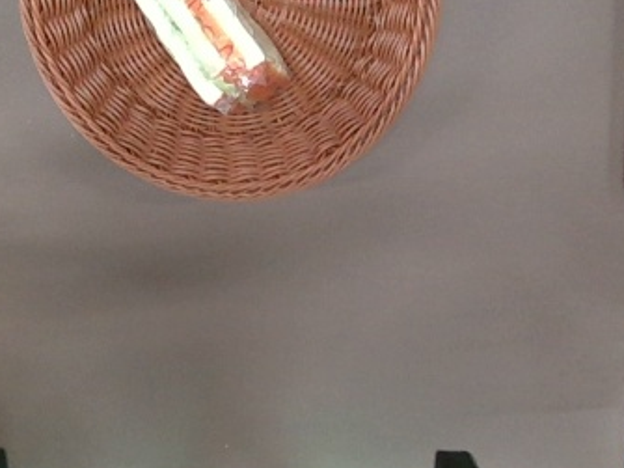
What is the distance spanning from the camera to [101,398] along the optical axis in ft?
2.23

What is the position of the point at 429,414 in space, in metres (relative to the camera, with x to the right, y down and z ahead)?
(0.113, 0.175, 0.707)

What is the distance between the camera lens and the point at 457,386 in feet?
2.29

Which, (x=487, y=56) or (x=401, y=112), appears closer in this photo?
(x=401, y=112)

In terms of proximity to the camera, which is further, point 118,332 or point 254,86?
point 118,332

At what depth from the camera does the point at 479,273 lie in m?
0.65

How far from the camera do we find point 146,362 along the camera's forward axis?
66.7 centimetres

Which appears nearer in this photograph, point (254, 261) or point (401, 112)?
point (401, 112)

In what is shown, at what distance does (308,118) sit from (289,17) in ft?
0.26

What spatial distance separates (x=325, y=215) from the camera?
62.3cm

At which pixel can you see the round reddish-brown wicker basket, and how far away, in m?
(108,109), 0.544 m

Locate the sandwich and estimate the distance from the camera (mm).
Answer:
(203, 12), 461 mm

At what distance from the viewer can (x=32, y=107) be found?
22.55 inches

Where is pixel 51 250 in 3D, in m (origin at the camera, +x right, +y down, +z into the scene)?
(-0.228, 0.015, 0.620)

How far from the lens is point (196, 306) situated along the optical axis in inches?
25.53

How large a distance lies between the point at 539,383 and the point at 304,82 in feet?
1.21

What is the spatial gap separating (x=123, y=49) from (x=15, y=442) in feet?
1.32

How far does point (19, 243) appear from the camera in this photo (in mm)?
616

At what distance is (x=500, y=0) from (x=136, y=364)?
1.458ft
